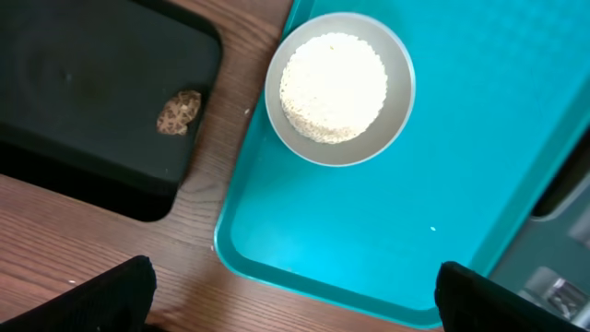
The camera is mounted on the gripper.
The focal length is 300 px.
How far ahead of your fingertips is the teal serving tray at [343, 234], counting only the way the gripper faces? (Unit: meters)
Answer: approx. 0.191 meters
whats the distance to the small grey bowl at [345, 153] from the gripper fingers
(Unit: meters)
Answer: approx. 0.193 meters
Estimate the straight-line distance from the gripper tips to the black tray at [101, 56]. (Unit: meters)
Answer: approx. 0.278 meters
Looking at the image, how far left or right of the fingertips is the teal serving tray at [343, 234]? (Unit: meters)
Answer: 0.052 meters right
